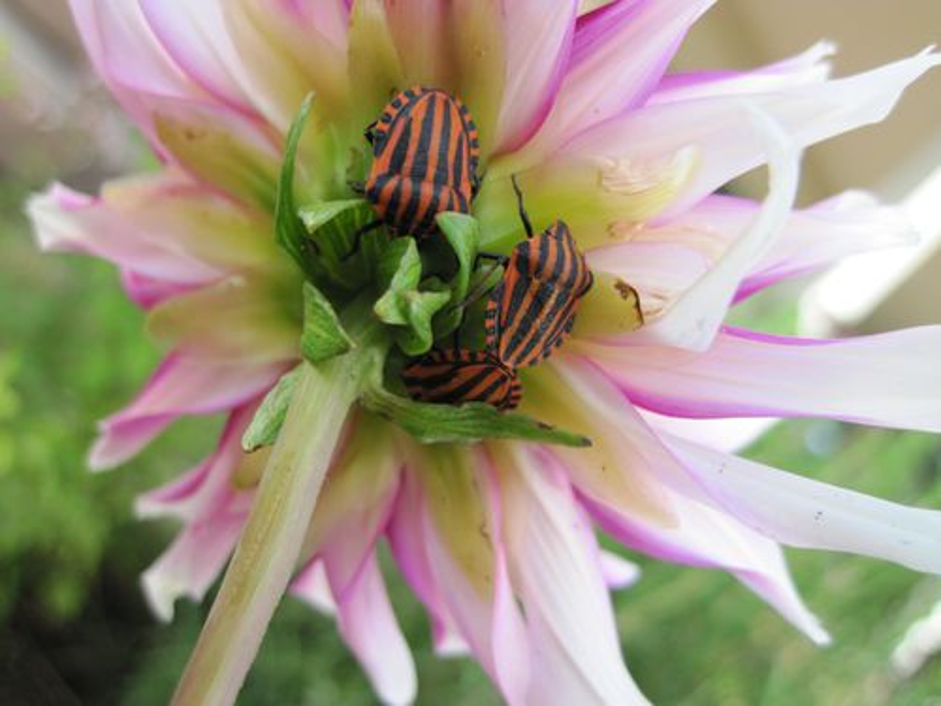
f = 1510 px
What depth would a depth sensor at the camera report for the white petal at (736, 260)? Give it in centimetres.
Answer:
about 9.5 cm
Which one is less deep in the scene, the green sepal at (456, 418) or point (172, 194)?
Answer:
the green sepal at (456, 418)
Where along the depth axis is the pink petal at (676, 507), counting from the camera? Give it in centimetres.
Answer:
about 12.1 cm
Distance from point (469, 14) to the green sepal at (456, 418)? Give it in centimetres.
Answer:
about 3.1 cm
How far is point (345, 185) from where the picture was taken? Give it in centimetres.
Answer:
about 11.9 cm
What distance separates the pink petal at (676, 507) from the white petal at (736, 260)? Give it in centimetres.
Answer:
about 3.1 cm
